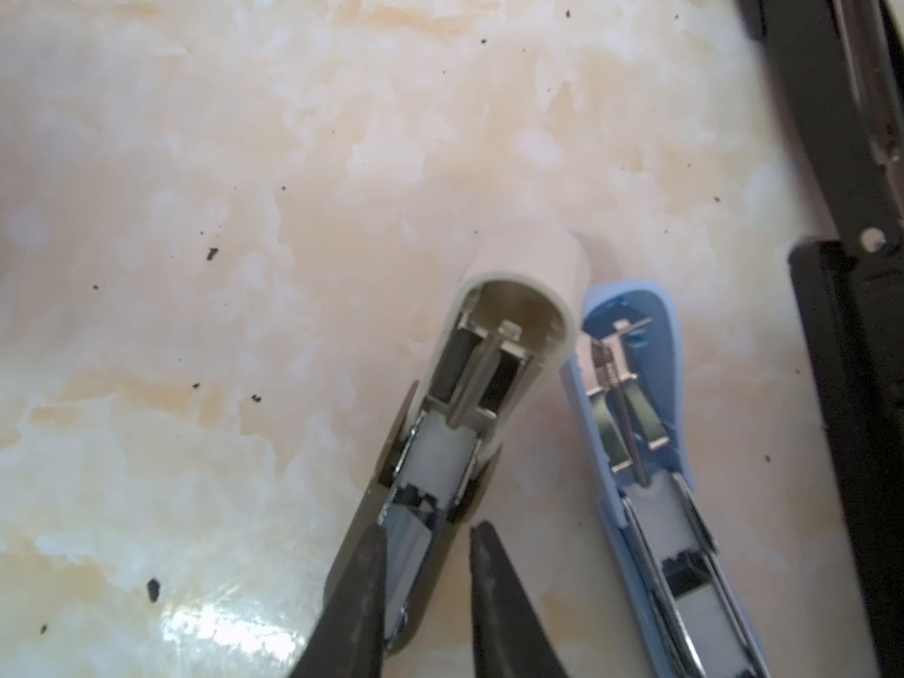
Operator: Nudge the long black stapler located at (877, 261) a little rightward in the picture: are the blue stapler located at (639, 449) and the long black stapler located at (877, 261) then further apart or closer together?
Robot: Further apart
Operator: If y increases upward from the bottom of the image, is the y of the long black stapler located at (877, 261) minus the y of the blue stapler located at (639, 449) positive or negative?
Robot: Positive
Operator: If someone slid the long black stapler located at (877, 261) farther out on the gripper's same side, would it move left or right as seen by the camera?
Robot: Right
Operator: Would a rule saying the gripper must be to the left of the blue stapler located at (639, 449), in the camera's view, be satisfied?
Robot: Yes
